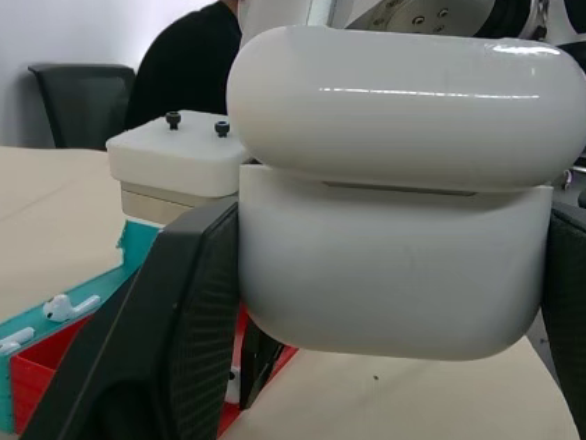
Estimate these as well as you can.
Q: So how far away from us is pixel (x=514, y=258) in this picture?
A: 80 mm
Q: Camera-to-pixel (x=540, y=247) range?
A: 83 mm
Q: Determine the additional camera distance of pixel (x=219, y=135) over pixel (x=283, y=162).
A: 130 mm
